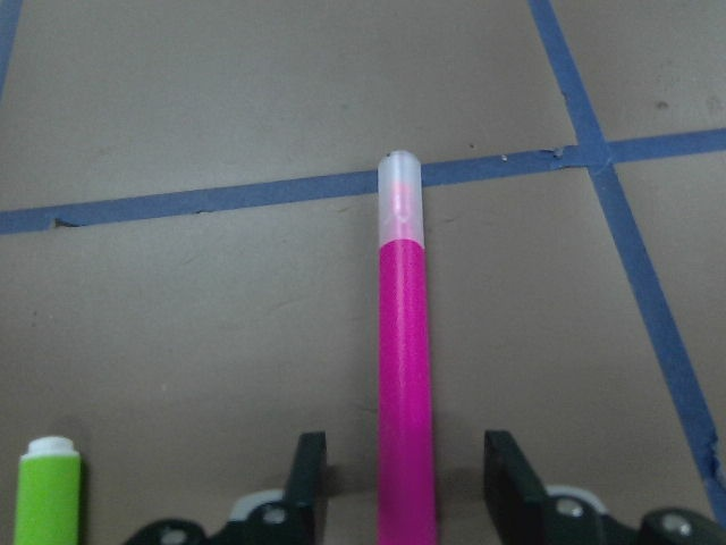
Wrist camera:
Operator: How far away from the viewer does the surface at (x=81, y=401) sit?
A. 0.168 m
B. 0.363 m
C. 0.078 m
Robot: A. 0.168 m
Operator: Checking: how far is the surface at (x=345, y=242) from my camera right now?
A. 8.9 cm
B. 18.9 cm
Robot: B. 18.9 cm
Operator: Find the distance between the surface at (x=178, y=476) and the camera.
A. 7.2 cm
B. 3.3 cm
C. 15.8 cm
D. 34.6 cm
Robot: C. 15.8 cm
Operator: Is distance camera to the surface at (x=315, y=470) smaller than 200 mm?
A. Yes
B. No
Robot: A. Yes
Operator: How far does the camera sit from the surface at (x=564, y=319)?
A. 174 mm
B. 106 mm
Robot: A. 174 mm
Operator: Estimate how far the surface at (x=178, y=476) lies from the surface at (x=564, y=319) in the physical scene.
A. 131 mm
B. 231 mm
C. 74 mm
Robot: A. 131 mm
